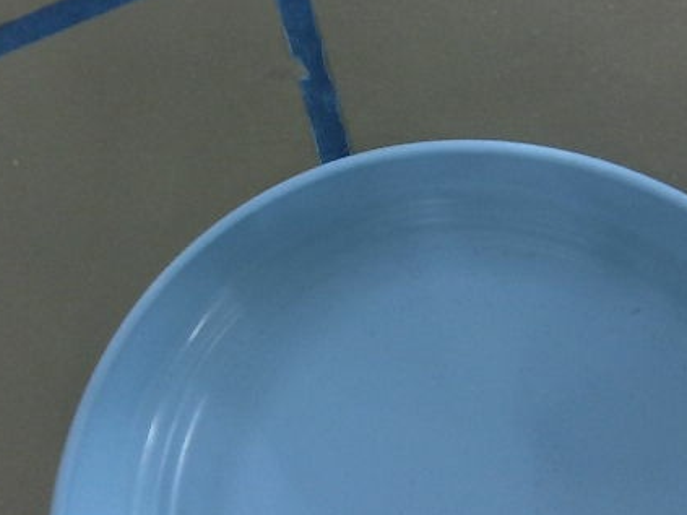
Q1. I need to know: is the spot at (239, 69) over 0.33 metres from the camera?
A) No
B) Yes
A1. A

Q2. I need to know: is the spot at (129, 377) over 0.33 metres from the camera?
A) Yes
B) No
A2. B

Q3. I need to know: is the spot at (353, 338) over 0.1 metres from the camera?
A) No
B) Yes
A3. B

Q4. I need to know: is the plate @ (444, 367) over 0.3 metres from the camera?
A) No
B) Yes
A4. A

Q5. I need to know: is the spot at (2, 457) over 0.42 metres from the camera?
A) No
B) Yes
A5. A

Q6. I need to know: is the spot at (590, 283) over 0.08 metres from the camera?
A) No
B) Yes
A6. B

